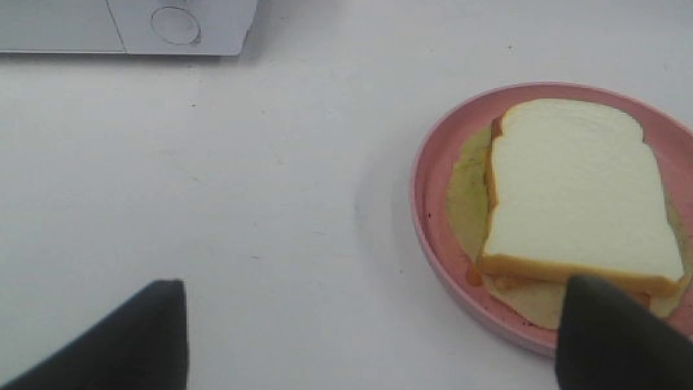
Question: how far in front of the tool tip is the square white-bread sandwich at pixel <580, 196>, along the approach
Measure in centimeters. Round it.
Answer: 24

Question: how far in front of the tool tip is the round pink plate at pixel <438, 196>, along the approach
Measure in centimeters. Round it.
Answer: 29

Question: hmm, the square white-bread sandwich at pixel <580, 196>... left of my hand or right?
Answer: right

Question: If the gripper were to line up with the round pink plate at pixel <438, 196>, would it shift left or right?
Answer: right

